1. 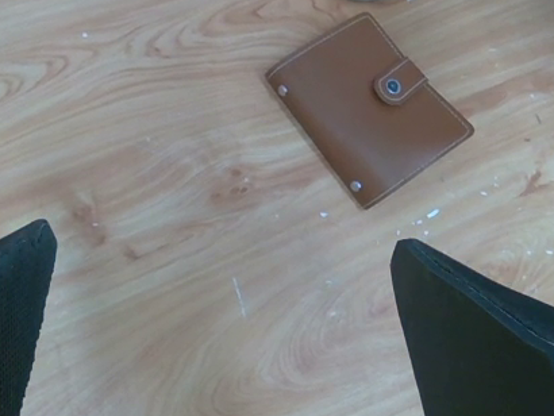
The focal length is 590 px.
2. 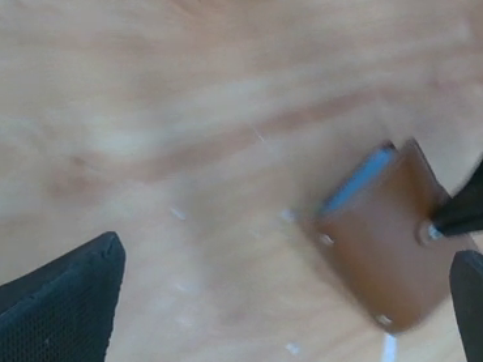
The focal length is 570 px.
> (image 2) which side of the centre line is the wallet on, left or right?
right
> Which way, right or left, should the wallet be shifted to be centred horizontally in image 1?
left
